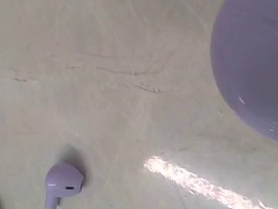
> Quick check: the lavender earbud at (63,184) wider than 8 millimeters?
yes
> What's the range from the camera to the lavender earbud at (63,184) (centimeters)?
17.4 centimeters
